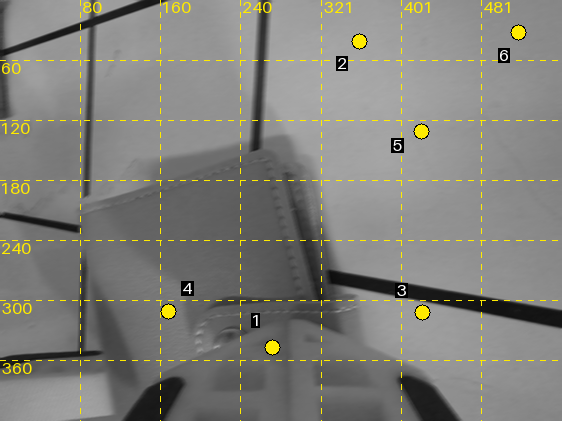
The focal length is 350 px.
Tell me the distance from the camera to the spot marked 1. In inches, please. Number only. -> 3.0
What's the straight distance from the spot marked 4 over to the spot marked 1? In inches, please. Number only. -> 1.7
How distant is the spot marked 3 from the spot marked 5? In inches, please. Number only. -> 1.8
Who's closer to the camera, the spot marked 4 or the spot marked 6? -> spot marked 6
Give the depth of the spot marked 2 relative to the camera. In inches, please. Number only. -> 3.8
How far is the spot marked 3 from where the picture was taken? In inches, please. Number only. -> 3.5
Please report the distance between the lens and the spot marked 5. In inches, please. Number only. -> 3.5
